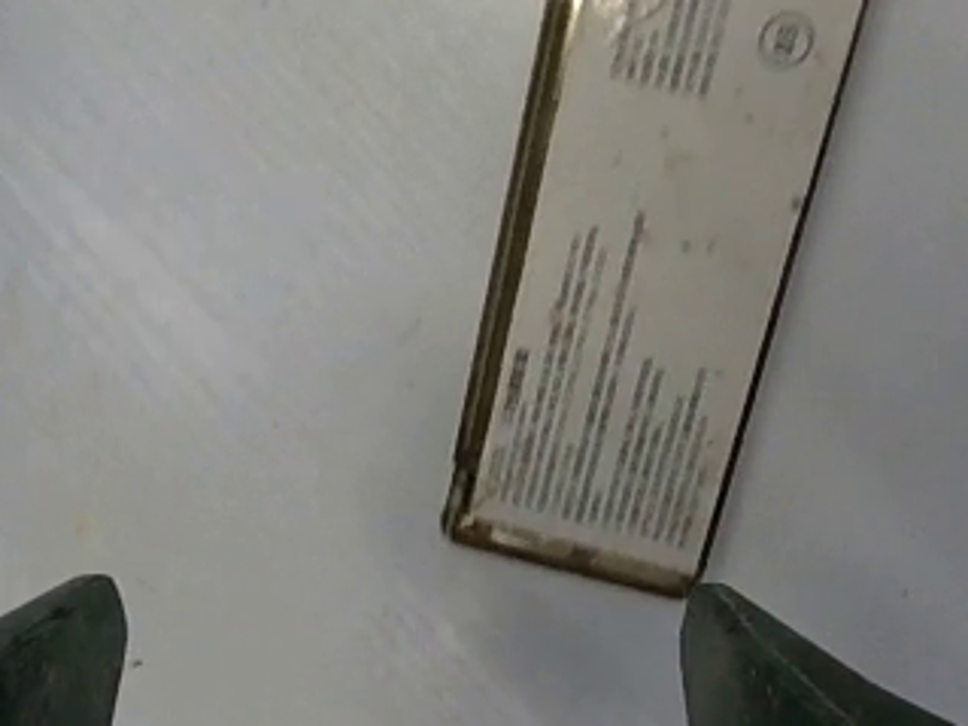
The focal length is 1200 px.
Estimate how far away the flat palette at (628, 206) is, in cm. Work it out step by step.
Physical size ≈ 5.1 cm
Edge pixels: (510, 181), (798, 244)
Size in pixels = √((798 − 510)² + (244 − 181)²) = 295 px
Depth = focal length × physical size ÷ size in pixels = 1200 × 5.1 ÷ 295 = 20.7 cm
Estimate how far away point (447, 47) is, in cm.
21.7
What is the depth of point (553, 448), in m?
0.225
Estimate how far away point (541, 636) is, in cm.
24.9
